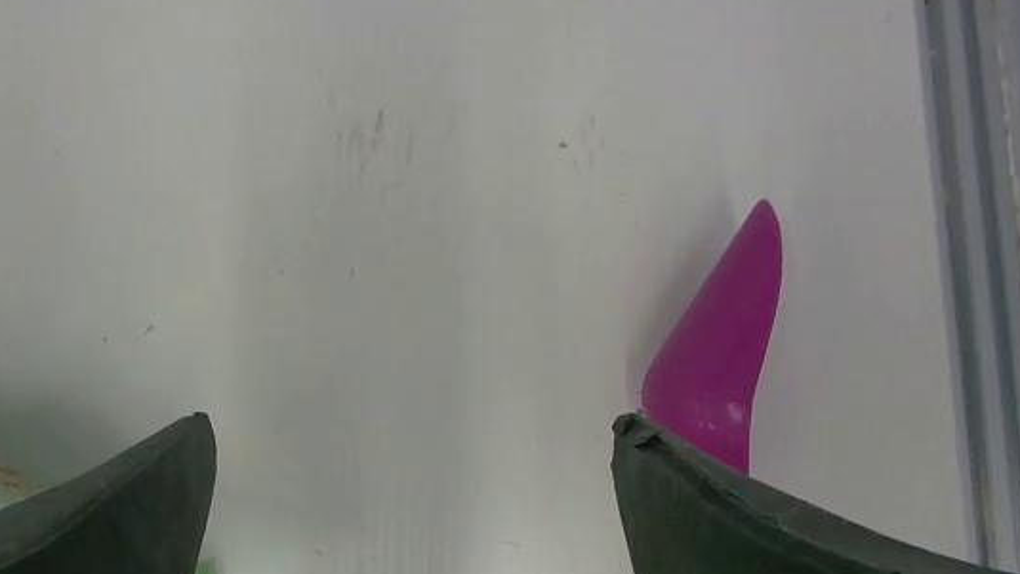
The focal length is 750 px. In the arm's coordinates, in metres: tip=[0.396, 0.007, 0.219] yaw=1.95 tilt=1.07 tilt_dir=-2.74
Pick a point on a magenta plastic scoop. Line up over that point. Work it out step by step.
Magenta plastic scoop: at (698, 389)
Spot straight below the gripper: (432, 459)
Gap right in the image ≈ 0.112 m
Gap up in the image ≈ 0.027 m
Image right, in the arm's axes = (cos(yaw), sin(yaw)) = (cos(1.95), sin(1.95)) = (-0.370, 0.929)
Image up, in the arm's axes = (-sin(yaw), cos(yaw)) = (-0.929, -0.370)
Move = gap right * image right + gap up * image up = 0.112 * (-0.370, 0.929) + 0.027 * (-0.929, -0.370) = (-0.067, 0.094) m
Goal = tip + move = (0.396, 0.007) + (-0.067, 0.094) = (0.329, 0.101) m
Distance to move = sqrt((-0.067)^2 + 0.094^2) = 0.115 m
Lined up already (within 0.02 m)? 0.115 >= 0.02, so no
